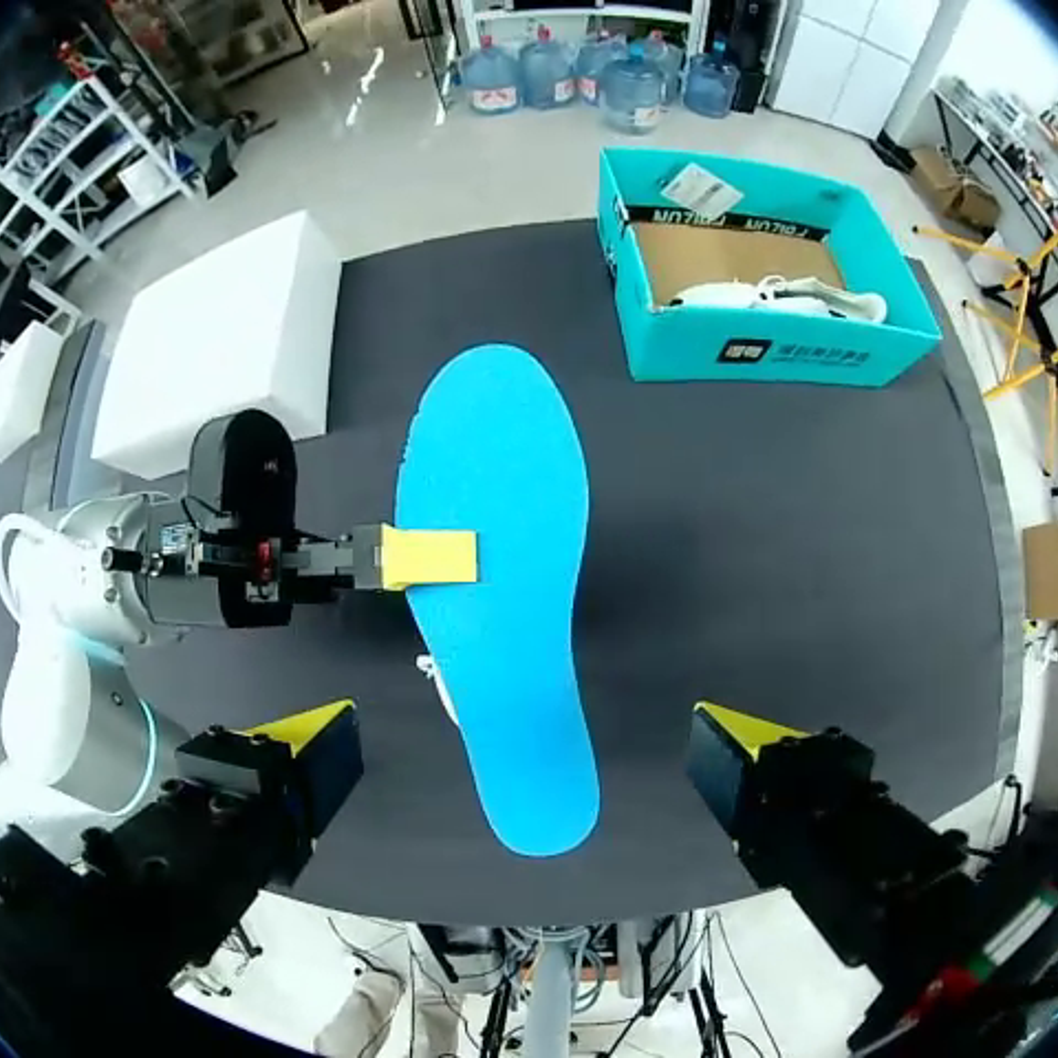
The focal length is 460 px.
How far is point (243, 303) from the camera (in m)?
0.446
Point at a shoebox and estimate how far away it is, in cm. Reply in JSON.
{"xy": [686, 219], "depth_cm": 54.3}
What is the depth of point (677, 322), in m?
0.403
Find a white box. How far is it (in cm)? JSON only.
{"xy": [225, 336], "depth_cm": 44.1}
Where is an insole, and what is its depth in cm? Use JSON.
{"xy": [497, 468], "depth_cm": 20.6}
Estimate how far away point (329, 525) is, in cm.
54.5
